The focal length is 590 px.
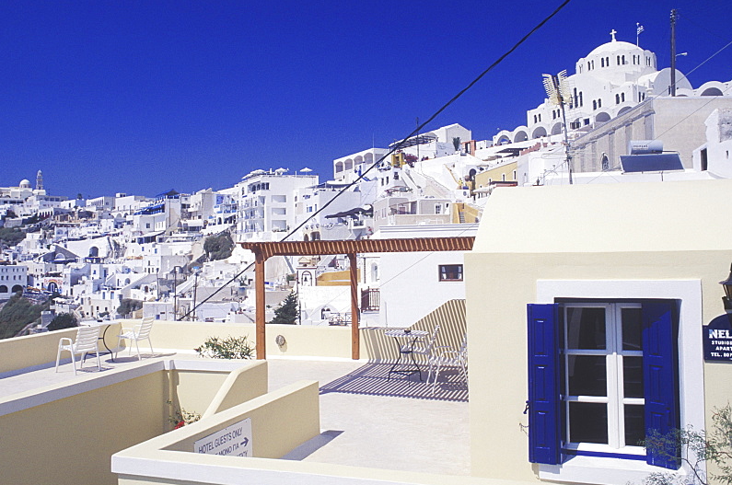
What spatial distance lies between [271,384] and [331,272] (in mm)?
34271

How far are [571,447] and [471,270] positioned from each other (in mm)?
1445

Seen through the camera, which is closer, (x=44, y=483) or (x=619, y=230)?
(x=619, y=230)

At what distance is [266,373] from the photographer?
23.2 ft

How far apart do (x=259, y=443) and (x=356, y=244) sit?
4949mm

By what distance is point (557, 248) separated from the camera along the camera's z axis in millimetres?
4271

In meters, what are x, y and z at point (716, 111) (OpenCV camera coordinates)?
(9.43, -3.52, 15.86)

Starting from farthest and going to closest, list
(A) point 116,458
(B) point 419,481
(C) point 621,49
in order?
1. (C) point 621,49
2. (A) point 116,458
3. (B) point 419,481

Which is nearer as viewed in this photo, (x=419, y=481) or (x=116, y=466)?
(x=419, y=481)

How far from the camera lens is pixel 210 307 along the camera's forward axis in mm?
47564

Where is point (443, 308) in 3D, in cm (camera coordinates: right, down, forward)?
(143, 122, 1094)

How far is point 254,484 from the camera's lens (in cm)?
361

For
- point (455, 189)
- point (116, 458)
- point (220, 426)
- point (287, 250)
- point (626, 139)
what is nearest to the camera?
point (116, 458)

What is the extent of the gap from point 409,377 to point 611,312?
551cm

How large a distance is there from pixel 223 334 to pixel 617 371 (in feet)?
29.5

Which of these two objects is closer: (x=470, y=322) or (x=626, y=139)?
(x=470, y=322)

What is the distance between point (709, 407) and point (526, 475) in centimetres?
130

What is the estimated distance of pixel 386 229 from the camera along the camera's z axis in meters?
24.6

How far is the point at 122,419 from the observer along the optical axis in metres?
6.31

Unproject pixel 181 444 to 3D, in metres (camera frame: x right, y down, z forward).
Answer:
(-1.31, 1.44, 4.23)

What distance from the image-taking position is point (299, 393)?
602 centimetres

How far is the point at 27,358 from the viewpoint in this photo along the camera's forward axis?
10.2 m

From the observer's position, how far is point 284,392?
5.79m
